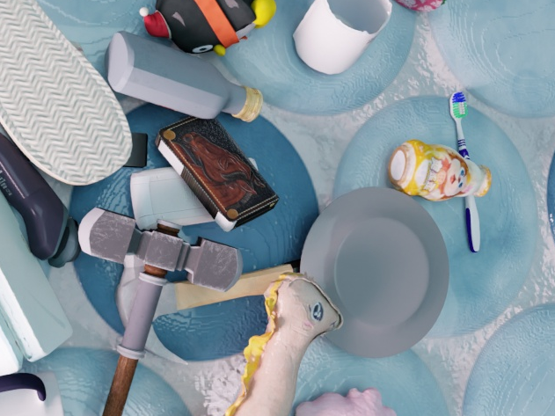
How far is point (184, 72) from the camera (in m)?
0.774
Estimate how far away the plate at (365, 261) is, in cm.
84.2
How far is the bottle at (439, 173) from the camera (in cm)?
88.8
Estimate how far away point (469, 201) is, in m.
0.922
